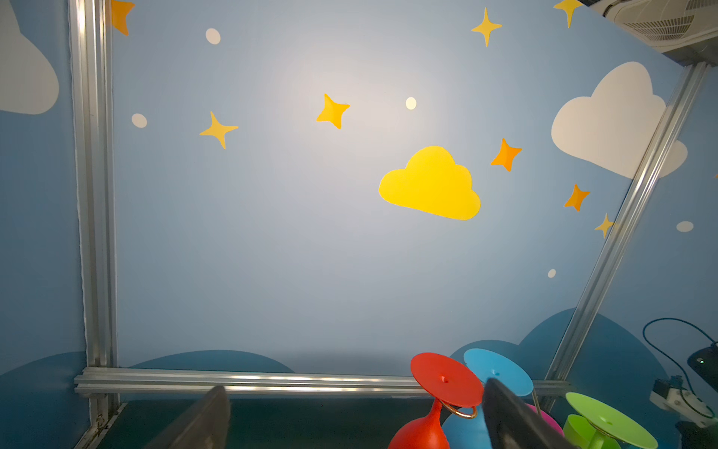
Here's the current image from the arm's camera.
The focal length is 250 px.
Quick one: the spot at pixel (x=637, y=149) nearer the lens than the spot at pixel (x=125, y=397)?
no

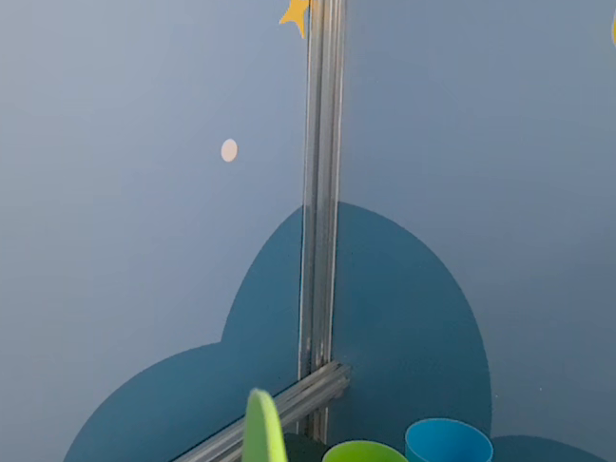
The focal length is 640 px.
Quick one: the spot at pixel (x=329, y=106) nearer the lens than the spot at pixel (x=19, y=394)?
no

